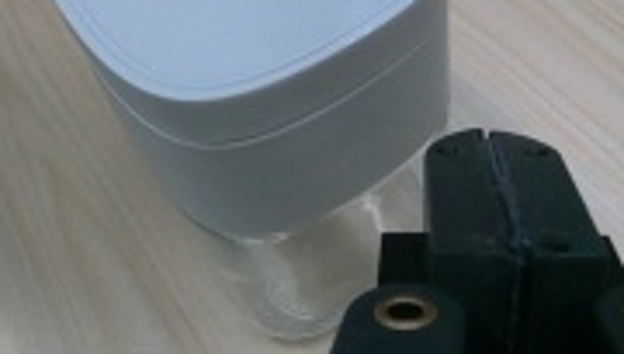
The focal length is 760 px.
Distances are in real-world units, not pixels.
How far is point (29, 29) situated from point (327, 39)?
213 mm

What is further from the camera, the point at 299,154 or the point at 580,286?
the point at 299,154

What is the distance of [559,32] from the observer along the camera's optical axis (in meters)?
0.279

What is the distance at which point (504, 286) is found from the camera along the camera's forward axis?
7.7 cm

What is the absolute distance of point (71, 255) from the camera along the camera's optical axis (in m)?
0.255

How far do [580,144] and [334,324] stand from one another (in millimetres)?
104

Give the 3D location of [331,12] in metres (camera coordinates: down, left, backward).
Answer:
(-0.031, -0.004, -0.140)

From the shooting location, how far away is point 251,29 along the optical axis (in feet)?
0.458

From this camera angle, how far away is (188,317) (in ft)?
0.776

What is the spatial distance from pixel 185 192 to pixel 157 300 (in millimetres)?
89

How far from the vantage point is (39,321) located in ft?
0.799

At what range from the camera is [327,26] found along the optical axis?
138mm

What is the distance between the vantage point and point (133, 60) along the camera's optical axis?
139 mm

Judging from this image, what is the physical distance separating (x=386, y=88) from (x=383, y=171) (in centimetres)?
2.6

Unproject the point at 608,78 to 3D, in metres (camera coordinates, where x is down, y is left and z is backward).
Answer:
(-0.036, -0.109, -0.264)

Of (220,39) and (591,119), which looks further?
(591,119)

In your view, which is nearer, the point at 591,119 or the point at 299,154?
the point at 299,154
